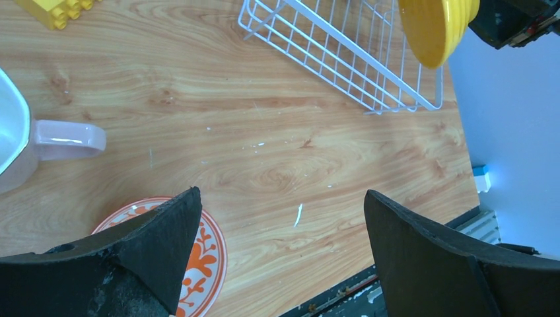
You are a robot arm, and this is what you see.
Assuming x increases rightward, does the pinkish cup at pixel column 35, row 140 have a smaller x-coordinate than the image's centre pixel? yes
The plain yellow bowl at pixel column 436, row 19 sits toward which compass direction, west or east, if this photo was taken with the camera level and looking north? east
